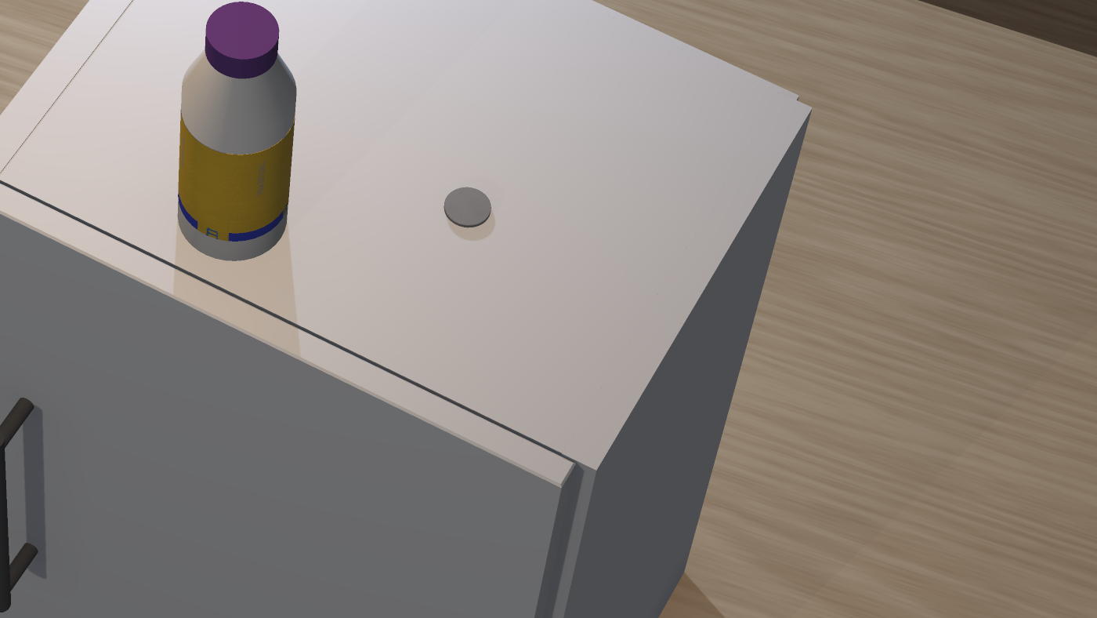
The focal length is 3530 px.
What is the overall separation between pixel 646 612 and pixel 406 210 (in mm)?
405

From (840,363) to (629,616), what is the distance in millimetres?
294

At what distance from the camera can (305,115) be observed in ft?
5.200

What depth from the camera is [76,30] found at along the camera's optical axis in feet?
5.240

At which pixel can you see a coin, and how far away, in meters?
(467, 207), 1.563 meters

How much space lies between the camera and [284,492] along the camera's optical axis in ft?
5.268

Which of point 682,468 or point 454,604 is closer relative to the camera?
point 454,604

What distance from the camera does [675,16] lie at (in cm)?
219.4

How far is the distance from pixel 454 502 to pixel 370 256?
11.4 cm

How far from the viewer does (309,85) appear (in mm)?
1595

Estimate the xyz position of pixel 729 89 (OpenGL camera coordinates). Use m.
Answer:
(0.083, 0.101, -1.619)

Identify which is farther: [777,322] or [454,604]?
[777,322]

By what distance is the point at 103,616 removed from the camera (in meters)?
1.788

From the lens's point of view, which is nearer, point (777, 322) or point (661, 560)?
point (661, 560)

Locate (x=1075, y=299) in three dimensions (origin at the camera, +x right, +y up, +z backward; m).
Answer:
(0.315, 0.005, -2.105)

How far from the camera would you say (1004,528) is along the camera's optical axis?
200.9 cm

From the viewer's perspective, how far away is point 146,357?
1572 mm

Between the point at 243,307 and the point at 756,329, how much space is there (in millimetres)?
601
